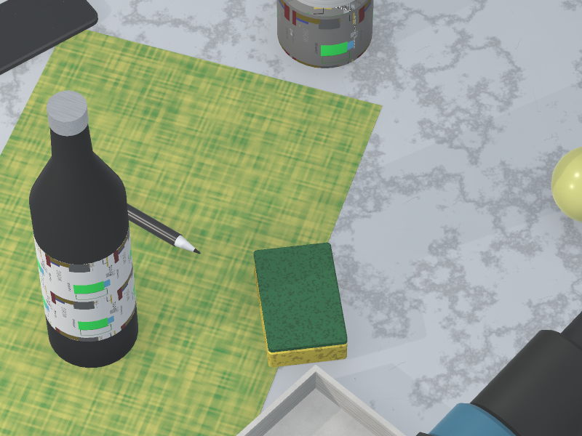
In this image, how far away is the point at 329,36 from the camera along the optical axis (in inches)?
87.14

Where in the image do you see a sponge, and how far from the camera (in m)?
[300, 304], 2.067 m

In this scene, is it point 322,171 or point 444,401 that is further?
point 322,171

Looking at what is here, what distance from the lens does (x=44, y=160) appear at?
2.194 meters

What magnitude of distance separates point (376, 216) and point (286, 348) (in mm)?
177

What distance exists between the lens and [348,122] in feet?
7.279

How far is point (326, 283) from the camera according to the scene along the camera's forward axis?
6.821 ft

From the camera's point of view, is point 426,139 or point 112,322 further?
point 426,139

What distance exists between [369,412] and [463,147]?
309 millimetres

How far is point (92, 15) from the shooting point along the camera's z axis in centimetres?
228.3

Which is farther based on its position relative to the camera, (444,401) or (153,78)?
(153,78)

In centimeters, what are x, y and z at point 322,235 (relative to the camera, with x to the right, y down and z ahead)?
(2.7, 1.5, 214.5)

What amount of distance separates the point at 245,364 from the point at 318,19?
1.082ft

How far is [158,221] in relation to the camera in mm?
2140

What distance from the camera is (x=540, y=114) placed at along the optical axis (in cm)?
222.5

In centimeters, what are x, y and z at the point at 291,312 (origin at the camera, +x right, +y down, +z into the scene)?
(0.0, 7.8, 206.2)

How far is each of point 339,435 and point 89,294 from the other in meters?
0.235

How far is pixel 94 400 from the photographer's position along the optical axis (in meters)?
2.046

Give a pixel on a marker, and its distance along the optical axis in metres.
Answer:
[158, 229], 2.135 metres
